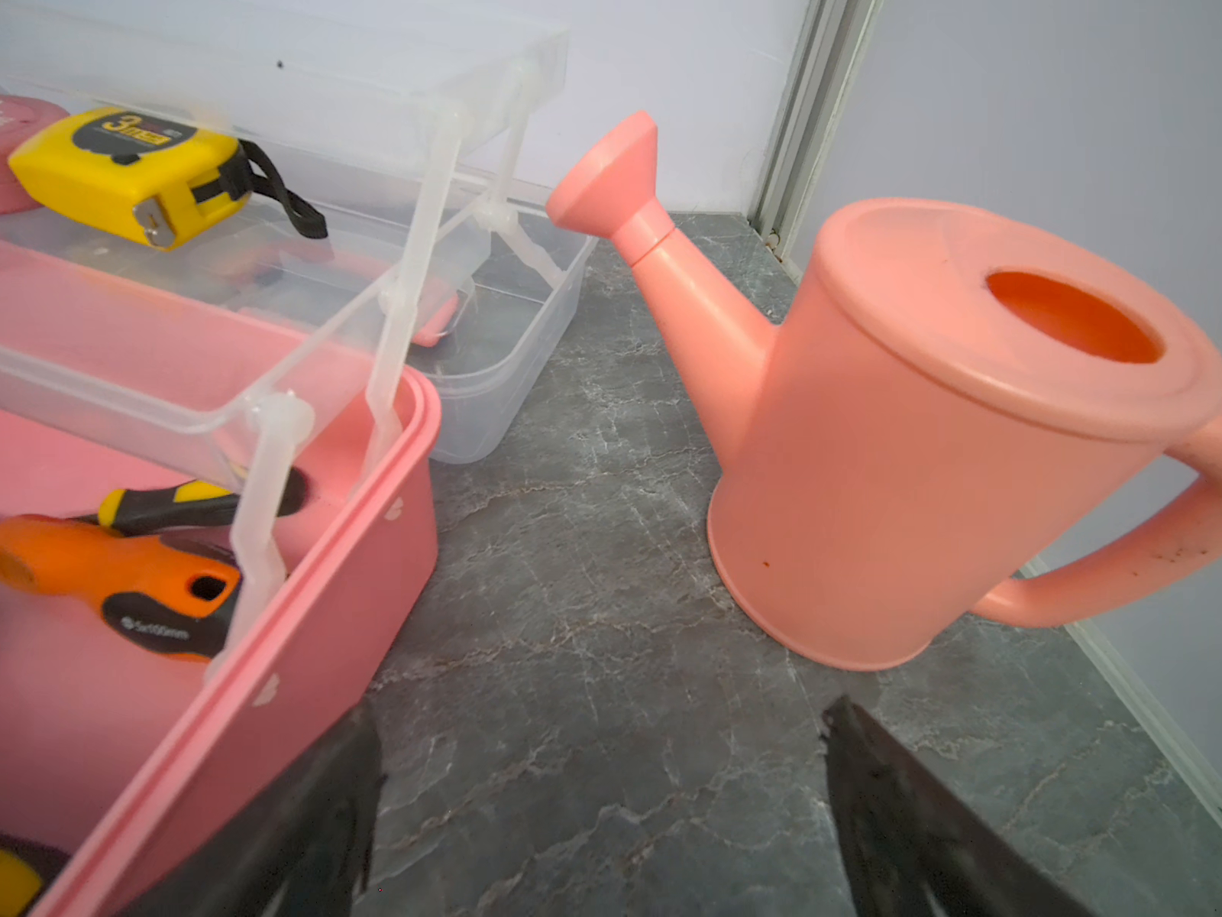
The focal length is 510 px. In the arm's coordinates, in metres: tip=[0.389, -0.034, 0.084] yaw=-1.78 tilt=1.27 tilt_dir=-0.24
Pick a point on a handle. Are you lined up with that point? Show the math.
Handle: at (1184, 529)
Where the gripper would land if it went straight down: (579, 837)
Error right in the image: about 0.154 m
Error up in the image: about 0.051 m
Image right, in the arm's axes = (cos(yaw), sin(yaw)) = (cos(-1.78), sin(-1.78)) = (-0.208, -0.978)
Image up, in the arm's axes = (-sin(yaw), cos(yaw)) = (0.978, -0.208)
Move = error right * image right + error up * image up = 0.154 * (-0.208, -0.978) + 0.051 * (0.978, -0.208) = (0.018, -0.161) m
New position = tip + move = (0.389, -0.034) + (0.018, -0.161) = (0.407, -0.195) m
Length of the move = sqrt(0.018^2 + (-0.161)^2) = 0.162 m
Lined up (within 0.02 m)? 0.162 >= 0.02, so no
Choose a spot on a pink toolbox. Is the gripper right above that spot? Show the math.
Pink toolbox: at (85, 737)
Where the gripper would land if it went straight down: (579, 837)
Error right in the image: about -0.145 m
Error up in the image: about 0.018 m
Image right, in the arm's axes = (cos(yaw), sin(yaw)) = (cos(-1.78), sin(-1.78)) = (-0.208, -0.978)
Image up, in the arm's axes = (-sin(yaw), cos(yaw)) = (0.978, -0.208)
Move = error right * image right + error up * image up = -0.145 * (-0.208, -0.978) + 0.018 * (0.978, -0.208) = (0.048, 0.138) m
New position = tip + move = (0.389, -0.034) + (0.048, 0.138) = (0.437, 0.104) m
Length of the move = sqrt(0.048^2 + 0.138^2) = 0.146 m
Lined up (within 0.02 m)? 0.146 >= 0.02, so no
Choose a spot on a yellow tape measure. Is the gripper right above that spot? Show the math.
Yellow tape measure: at (146, 176)
Where the gripper would land if it went straight down: (579, 837)
Error right in the image: about -0.152 m
Error up in the image: about 0.143 m
Image right, in the arm's axes = (cos(yaw), sin(yaw)) = (cos(-1.78), sin(-1.78)) = (-0.208, -0.978)
Image up, in the arm's axes = (-sin(yaw), cos(yaw)) = (0.978, -0.208)
Move = error right * image right + error up * image up = -0.152 * (-0.208, -0.978) + 0.143 * (0.978, -0.208) = (0.171, 0.119) m
New position = tip + move = (0.389, -0.034) + (0.171, 0.119) = (0.560, 0.085) m
Length of the move = sqrt(0.171^2 + 0.119^2) = 0.208 m
Lined up (within 0.02 m)? 0.208 >= 0.02, so no
